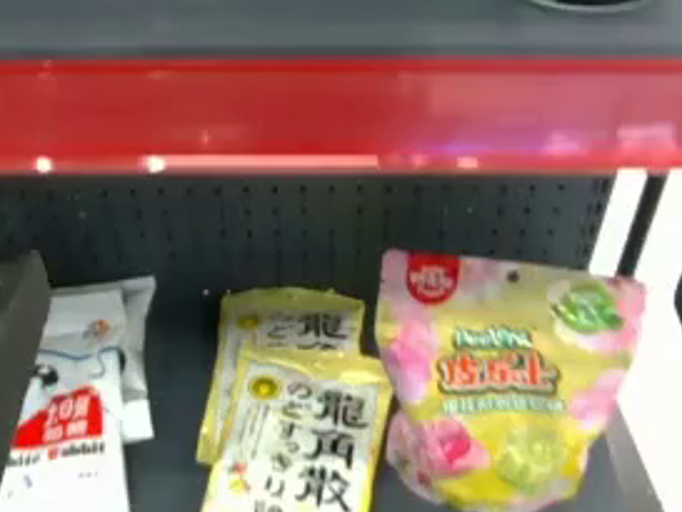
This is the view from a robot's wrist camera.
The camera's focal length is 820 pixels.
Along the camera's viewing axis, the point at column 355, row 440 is 65.1 centimetres out.
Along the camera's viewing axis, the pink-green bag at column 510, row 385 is 56.6 centimetres out.
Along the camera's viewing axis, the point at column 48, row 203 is 72.0 centimetres out.
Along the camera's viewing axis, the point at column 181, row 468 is 64.5 centimetres out.
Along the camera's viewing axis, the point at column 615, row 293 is 53.6 centimetres out.
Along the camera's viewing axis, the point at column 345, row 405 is 67.7 centimetres out.
